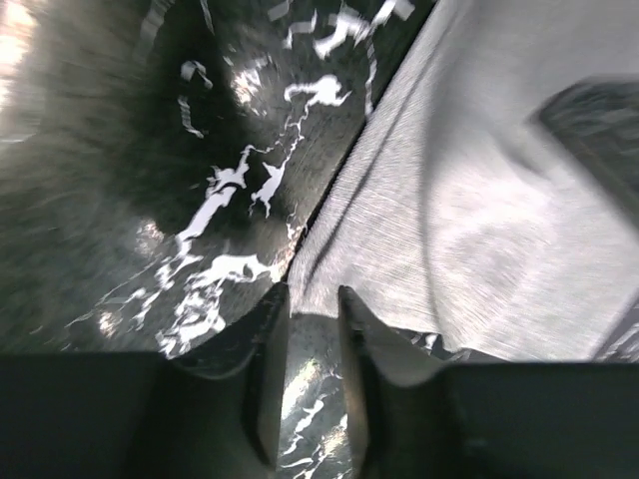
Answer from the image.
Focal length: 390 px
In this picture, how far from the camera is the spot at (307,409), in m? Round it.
Roughly 0.24 meters.
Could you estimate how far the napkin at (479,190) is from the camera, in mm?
It's 192 millimeters away.
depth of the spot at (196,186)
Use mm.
It's about 138 millimeters away.
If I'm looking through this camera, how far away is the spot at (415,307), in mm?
I'd estimate 222 millimeters.
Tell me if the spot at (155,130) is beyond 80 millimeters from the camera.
Yes
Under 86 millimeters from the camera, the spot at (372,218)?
No
